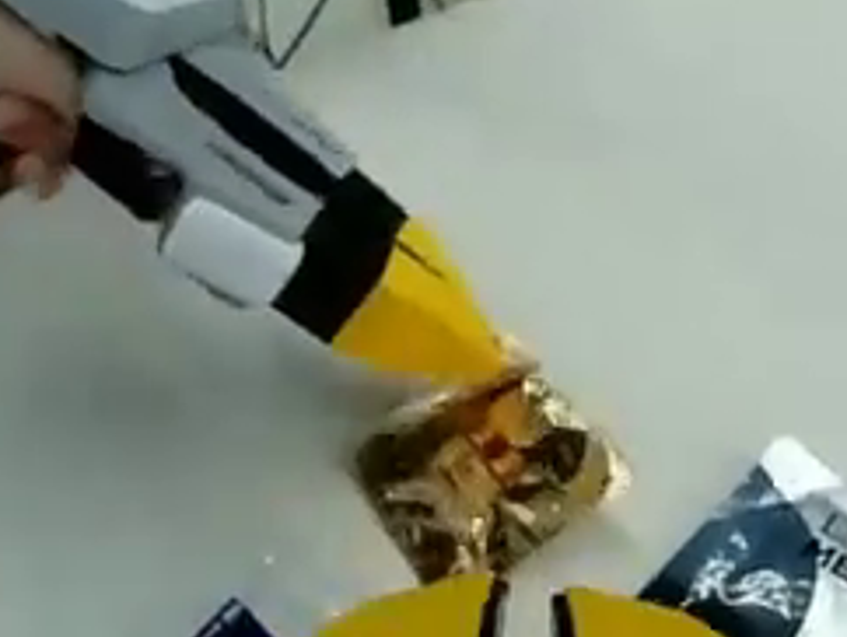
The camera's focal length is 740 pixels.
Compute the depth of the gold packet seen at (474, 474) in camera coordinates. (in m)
Somewhere near 0.182 m.
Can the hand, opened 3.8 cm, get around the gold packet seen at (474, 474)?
Nope
